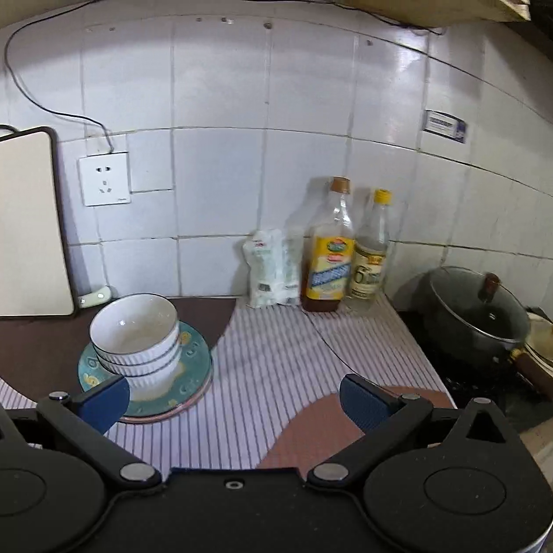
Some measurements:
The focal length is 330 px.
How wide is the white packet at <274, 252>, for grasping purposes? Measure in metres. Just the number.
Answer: 0.096
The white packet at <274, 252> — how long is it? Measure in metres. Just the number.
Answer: 0.137
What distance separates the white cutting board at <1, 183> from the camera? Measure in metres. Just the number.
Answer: 0.438
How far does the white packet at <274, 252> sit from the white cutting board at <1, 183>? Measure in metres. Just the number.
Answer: 0.522
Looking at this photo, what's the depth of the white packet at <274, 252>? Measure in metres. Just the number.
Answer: 0.589
